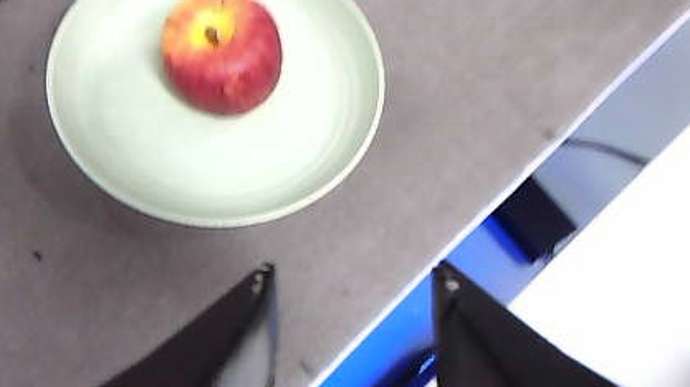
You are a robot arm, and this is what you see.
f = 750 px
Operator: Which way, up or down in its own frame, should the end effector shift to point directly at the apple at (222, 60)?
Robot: down
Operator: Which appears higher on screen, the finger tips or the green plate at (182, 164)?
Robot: the green plate at (182, 164)
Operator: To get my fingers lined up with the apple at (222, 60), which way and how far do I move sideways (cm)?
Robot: left 7.4 centimetres
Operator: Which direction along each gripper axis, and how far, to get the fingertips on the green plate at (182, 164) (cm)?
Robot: left 10.2 centimetres / down 10.0 centimetres / forward 29.8 centimetres
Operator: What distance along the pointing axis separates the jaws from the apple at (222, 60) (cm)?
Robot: 29.4 centimetres
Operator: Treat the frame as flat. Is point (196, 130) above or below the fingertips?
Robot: above
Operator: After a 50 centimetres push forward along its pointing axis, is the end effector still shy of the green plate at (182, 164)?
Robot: no
